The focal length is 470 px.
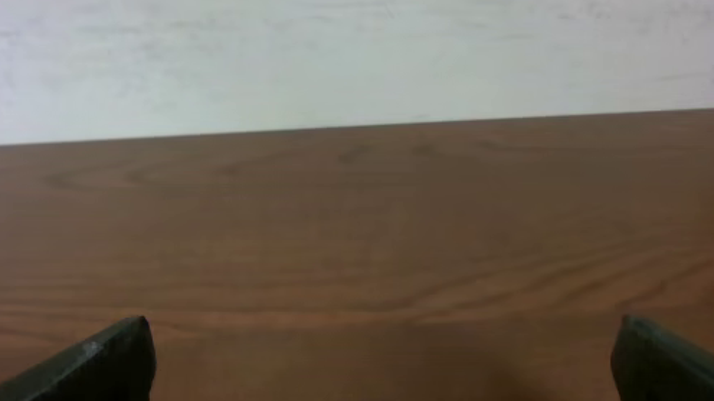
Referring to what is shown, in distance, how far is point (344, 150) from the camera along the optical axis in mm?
553

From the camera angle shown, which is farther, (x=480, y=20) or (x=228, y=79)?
(x=228, y=79)

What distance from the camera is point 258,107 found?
1.962 feet

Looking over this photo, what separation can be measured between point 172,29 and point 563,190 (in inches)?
18.62

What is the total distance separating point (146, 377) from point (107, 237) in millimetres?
381

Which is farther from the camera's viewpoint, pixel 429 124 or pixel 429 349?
pixel 429 124

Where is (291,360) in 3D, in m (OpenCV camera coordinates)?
(-0.041, 0.102, 0.304)

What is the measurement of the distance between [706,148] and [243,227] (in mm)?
515

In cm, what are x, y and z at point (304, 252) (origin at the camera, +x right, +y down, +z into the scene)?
(-4.3, 4.3, 39.6)

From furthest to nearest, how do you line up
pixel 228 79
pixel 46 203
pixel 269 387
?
pixel 228 79
pixel 46 203
pixel 269 387

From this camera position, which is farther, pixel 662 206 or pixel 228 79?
pixel 228 79

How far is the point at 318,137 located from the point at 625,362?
1.708 feet

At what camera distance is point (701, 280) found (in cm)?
33.7

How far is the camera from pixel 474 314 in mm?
326

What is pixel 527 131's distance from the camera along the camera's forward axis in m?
0.574

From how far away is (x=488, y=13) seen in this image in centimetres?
53.5

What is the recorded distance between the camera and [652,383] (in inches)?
3.19

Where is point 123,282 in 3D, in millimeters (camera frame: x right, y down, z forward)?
(-184, 64, 379)

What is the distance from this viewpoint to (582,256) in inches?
14.59

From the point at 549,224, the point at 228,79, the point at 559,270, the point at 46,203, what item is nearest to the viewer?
the point at 559,270

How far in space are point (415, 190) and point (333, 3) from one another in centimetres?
24.3

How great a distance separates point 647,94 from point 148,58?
2.077 ft

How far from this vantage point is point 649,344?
8.2 cm
